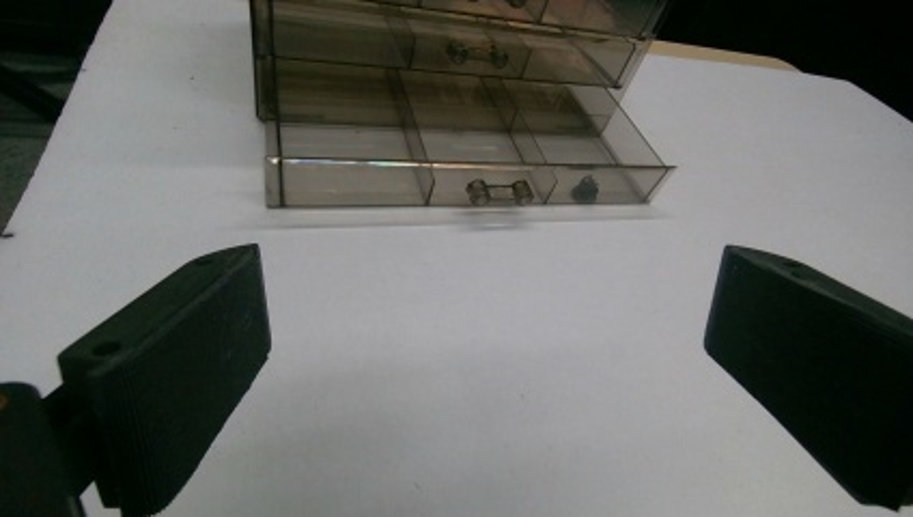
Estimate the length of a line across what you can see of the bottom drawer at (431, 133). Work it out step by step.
True size ≈ 22.5 cm
Edge pixels: (268, 133), (638, 133)
Apparent size = 638 - 268 = 370 px
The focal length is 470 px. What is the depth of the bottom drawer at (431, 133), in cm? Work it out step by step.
Depth = focal length × true size / apparent size = 470 × 22.5 / 370 = 28.6 cm
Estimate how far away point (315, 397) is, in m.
0.168
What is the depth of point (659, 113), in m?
0.395
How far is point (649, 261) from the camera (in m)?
0.263
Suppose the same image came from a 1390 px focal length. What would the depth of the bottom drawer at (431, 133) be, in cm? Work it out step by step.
Depth = focal length × true size / apparent size = 1390 × 22.5 / 370 = 84.5 cm
